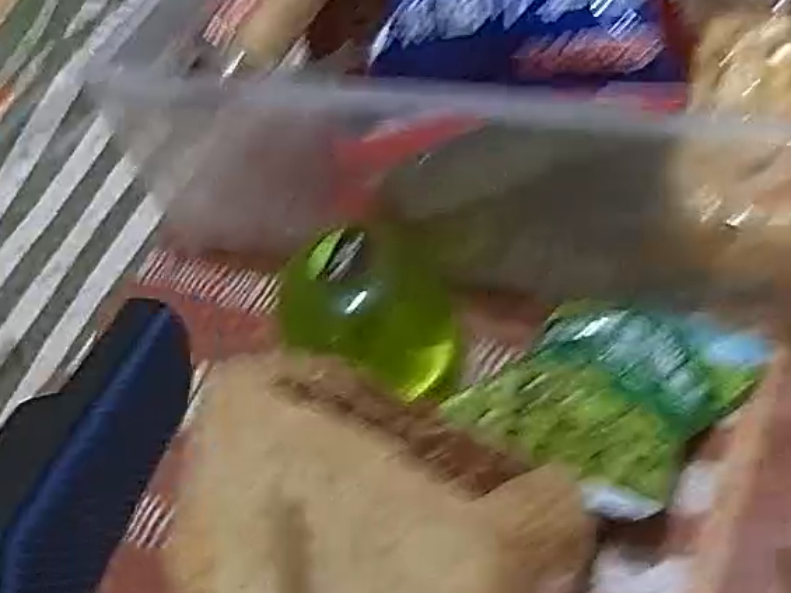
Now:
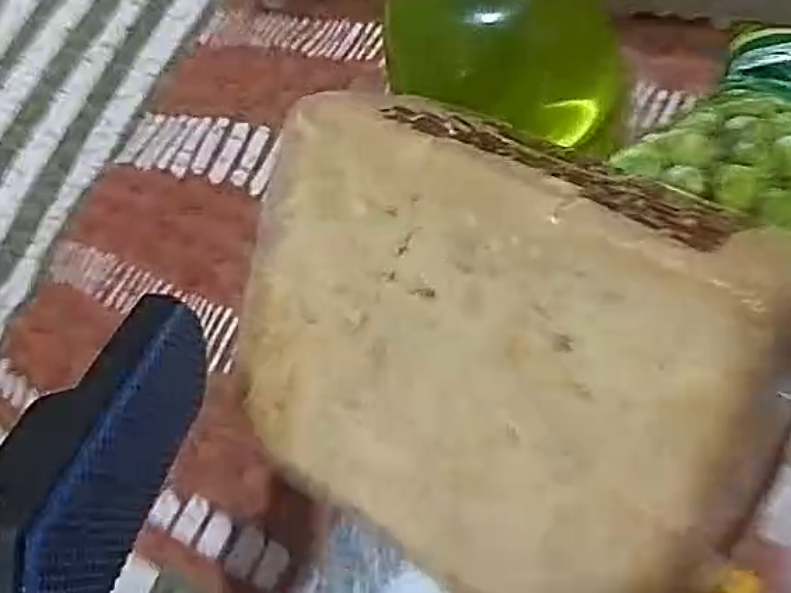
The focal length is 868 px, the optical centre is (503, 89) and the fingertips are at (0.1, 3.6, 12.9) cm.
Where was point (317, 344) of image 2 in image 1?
[223, 538]
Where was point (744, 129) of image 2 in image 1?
[542, 388]
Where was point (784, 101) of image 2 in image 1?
[575, 367]
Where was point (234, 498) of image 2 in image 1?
out of view
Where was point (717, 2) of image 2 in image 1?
[550, 275]
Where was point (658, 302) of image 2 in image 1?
[449, 528]
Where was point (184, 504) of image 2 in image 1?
out of view
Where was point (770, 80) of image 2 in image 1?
[567, 350]
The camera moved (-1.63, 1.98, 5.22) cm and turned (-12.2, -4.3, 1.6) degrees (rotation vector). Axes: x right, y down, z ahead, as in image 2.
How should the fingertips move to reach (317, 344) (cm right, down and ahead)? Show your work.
Same point in image 1: (223, 538)
Lens distortion: too large to triangulate
Estimated depth: about 11.7 cm
Right of the camera: about -2.6 cm
Down from the camera: about 3.6 cm
Offset = (right, down, depth) - fingertips = (-2.6, 3.6, 11.7) - (0.1, 3.6, 12.9) = (-2.7, 0.0, -1.2) cm
If I closed now, would that point be between the fingertips? maybe
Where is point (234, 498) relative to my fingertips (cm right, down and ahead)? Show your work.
Same point in image 1: out of view, so can't triangulate
Estimated depth: about 13.8 cm
Right of the camera: about -4.8 cm
Down from the camera: about 7.4 cm
Offset = (right, down, depth) - fingertips = (-4.8, 7.4, 13.8) - (0.1, 3.6, 12.9) = (-4.9, 3.8, 0.9) cm
If I closed now, would that point be between the fingertips? no
